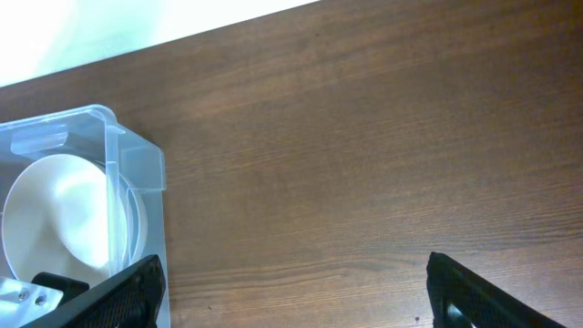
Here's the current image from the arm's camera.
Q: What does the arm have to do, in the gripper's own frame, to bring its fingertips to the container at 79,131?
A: 11.0 inches to the left, 2.1 inches down, 11.7 inches forward
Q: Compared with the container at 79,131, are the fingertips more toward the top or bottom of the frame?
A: Bottom
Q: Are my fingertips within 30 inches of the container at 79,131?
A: Yes
